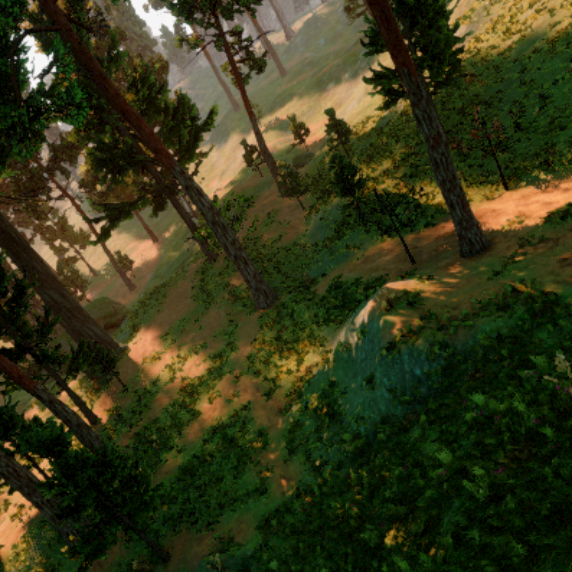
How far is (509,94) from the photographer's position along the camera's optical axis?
23.6 metres

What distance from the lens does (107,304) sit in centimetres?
4112

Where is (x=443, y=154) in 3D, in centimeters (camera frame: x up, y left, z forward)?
(383, -463, 1497)

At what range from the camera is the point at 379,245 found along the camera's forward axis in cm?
2225

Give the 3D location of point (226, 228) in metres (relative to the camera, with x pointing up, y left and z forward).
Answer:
(2.84, 3.14, 23.96)

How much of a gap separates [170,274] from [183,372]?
17.7 meters

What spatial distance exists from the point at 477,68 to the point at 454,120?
3754mm

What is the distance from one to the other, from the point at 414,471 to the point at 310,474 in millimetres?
5314

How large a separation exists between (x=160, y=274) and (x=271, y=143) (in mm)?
19060

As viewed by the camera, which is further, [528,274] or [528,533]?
[528,274]

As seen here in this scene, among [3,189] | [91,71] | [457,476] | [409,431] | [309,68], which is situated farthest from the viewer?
[309,68]

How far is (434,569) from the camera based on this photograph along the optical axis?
17.9ft

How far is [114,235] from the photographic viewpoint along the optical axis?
69128mm

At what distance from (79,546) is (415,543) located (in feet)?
30.5

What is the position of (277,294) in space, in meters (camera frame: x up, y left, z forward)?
(-0.62, 0.60, 26.26)

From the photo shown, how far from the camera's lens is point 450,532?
584cm

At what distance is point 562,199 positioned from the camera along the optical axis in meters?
16.0

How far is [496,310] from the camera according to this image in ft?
41.4

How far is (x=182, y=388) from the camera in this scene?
2262 cm

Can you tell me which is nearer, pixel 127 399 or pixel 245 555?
pixel 245 555

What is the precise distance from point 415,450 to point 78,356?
19235 mm

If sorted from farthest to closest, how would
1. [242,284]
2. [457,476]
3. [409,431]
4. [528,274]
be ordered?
[242,284], [528,274], [409,431], [457,476]
